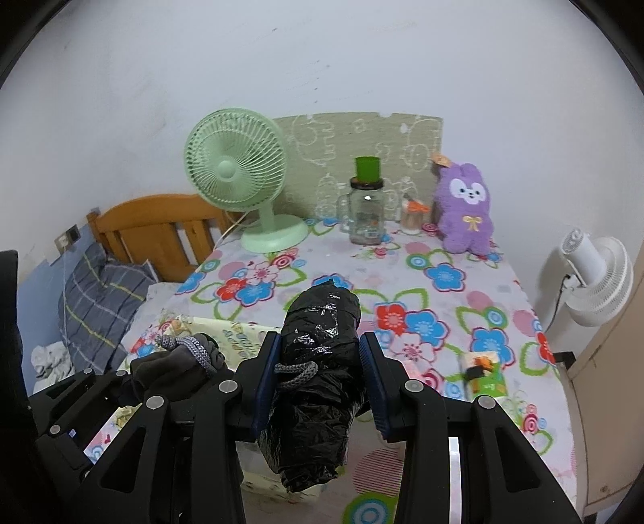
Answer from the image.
Of the two, pixel 183,454 and pixel 373,208, the one nearest the camera is pixel 183,454.
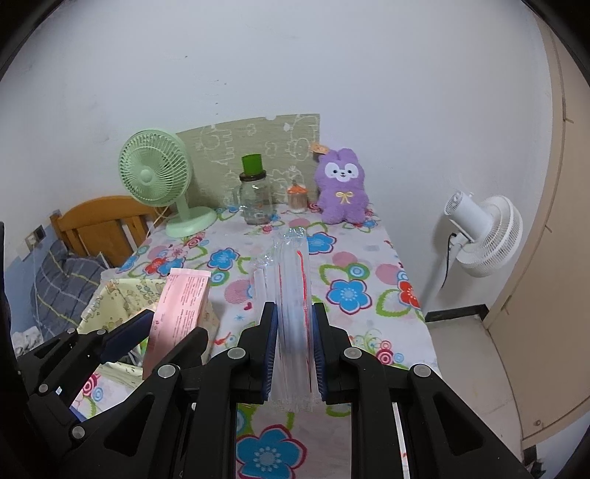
Of the two, pixel 358,383 and pixel 183,135, the one nearest the camera is pixel 358,383.
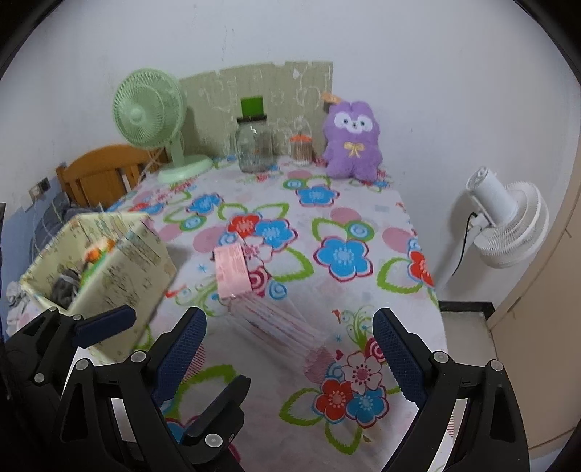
Of the two, pixel 262,152 and pixel 254,230, the one nearest the camera is pixel 254,230.
